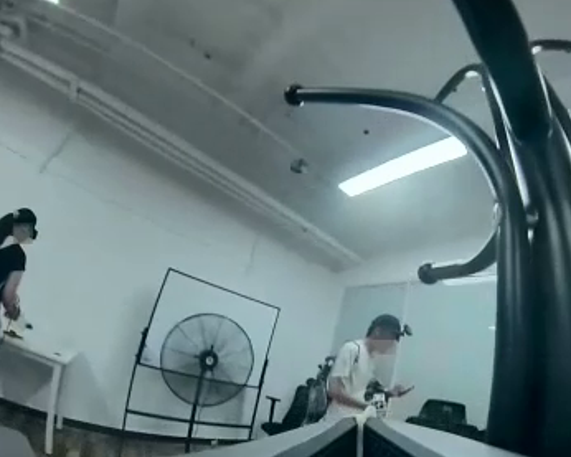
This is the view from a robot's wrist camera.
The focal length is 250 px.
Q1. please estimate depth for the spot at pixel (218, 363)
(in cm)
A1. 203.5 cm.

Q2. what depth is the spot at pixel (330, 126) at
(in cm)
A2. The depth is 291.7 cm.

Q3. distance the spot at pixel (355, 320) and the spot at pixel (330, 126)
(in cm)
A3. Straight line: 242.0 cm.

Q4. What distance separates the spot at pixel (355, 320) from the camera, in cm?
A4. Estimated at 298.3 cm.

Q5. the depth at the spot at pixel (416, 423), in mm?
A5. The camera is 1147 mm from the spot at pixel (416, 423).

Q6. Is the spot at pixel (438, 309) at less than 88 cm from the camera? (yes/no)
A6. No.

